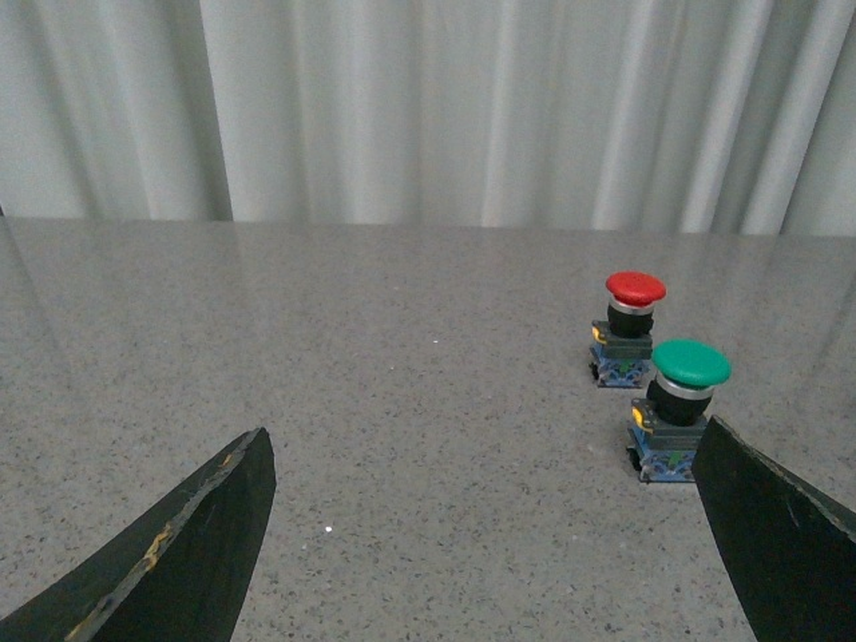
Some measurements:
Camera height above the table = 9 inches.
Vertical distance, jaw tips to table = 6 inches.
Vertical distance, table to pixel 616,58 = 8 inches.
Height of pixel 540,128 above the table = 5 inches.
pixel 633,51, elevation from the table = 8 inches.
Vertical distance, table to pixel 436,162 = 3 inches.
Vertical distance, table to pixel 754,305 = 0 inches.
